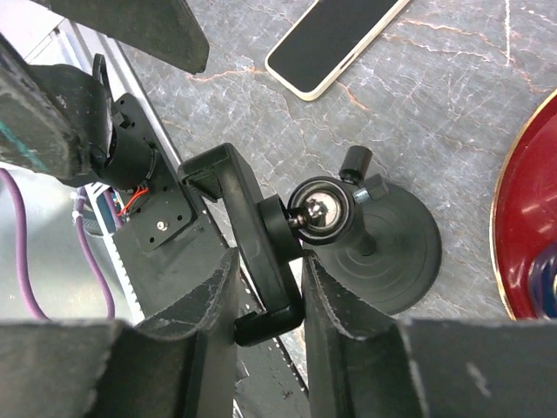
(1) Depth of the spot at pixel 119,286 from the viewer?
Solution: I'd estimate 37.3 cm.
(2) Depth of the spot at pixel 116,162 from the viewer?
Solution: I'd estimate 32.9 cm.
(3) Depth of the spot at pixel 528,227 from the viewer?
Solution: I'd estimate 24.6 cm.
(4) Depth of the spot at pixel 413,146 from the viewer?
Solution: I'd estimate 29.2 cm.
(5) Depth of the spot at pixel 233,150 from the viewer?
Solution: I'd estimate 13.0 cm.
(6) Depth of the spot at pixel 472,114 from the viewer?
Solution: I'd estimate 28.0 cm.
